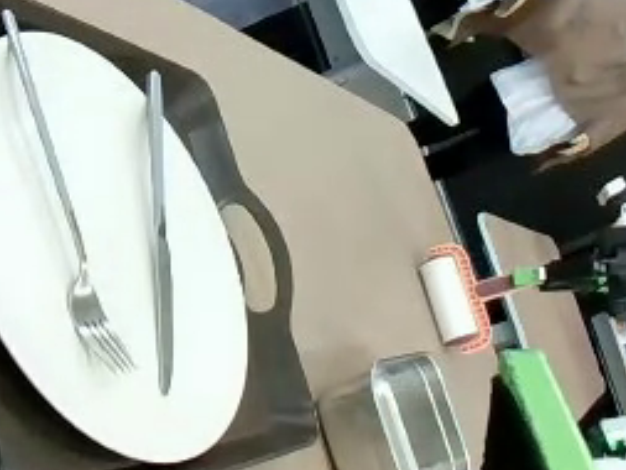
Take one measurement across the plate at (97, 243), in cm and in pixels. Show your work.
True size ≈ 24.8 cm
Opposite edges: (0, 41), (190, 457)
Size in pixels = √((190 - 0)² + (457 - 41)²) = 457 px
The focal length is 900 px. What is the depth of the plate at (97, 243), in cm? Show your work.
Depth = focal length · true size / size in pixels = 900 · 24.8 / 457 = 48.8 cm
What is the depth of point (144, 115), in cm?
58.8
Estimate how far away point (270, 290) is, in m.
0.690
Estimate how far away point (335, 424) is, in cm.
65.0
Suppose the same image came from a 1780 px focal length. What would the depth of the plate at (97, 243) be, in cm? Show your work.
Depth = focal length · true size / size in pixels = 1780 · 24.8 / 457 = 96.6 cm
